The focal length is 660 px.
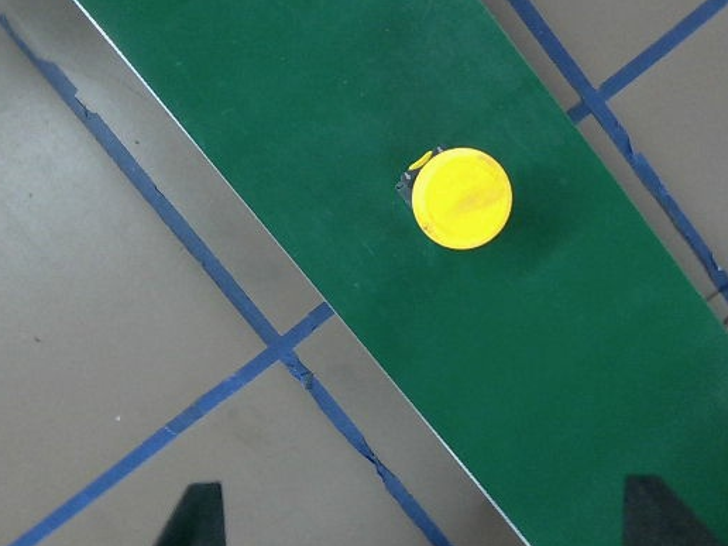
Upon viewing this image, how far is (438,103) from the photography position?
31.6cm

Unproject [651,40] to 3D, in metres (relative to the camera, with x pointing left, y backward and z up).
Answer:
(-0.171, -0.384, 0.138)

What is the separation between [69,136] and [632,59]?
335 mm

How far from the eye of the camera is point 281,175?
0.318 m

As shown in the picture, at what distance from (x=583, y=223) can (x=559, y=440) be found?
0.113m

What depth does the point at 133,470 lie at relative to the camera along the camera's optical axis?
1.350ft

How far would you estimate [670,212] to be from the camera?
0.398 metres

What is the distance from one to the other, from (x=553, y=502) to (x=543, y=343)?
0.085 m

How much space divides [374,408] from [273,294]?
3.75 inches

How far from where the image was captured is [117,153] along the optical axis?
1.266 feet

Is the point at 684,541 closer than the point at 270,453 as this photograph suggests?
Yes

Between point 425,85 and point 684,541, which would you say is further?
point 425,85

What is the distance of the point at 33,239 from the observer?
391 millimetres

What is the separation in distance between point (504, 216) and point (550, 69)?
6.02 inches

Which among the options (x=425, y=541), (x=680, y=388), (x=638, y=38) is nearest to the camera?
(x=680, y=388)

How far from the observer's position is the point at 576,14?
38.1 centimetres

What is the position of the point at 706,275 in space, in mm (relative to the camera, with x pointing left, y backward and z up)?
(-212, -404, -2)

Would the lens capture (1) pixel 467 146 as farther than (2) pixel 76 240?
No

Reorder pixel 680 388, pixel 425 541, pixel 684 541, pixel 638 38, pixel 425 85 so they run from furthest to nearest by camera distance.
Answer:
pixel 425 541, pixel 638 38, pixel 680 388, pixel 425 85, pixel 684 541

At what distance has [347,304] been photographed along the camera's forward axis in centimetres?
32.7

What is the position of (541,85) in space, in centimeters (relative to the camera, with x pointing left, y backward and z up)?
(-8.6, -31.5, 9.1)

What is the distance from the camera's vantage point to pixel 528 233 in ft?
1.070

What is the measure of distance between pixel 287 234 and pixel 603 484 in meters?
0.210
